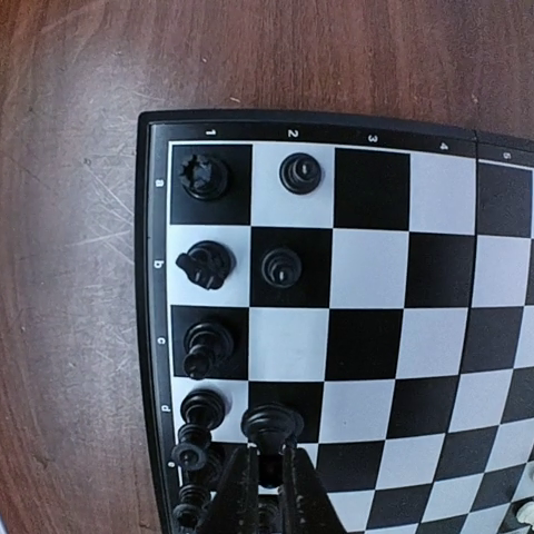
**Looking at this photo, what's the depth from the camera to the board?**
Its depth is about 14.9 cm.

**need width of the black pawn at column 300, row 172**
I'd say 1.5 cm.

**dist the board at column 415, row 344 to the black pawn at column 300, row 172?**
Just about 8.5 cm.

